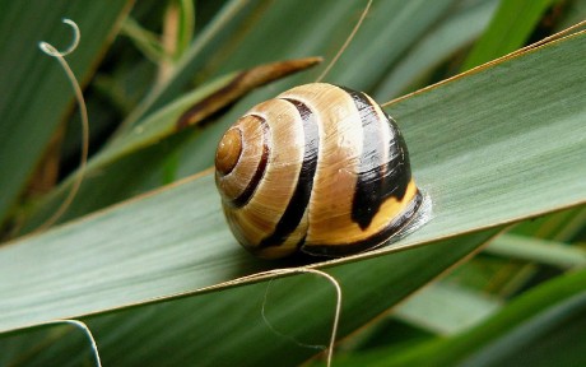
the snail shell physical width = 2.1 centimetres.
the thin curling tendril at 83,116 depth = 14.6 centimetres.
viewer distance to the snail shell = 12.2 centimetres.
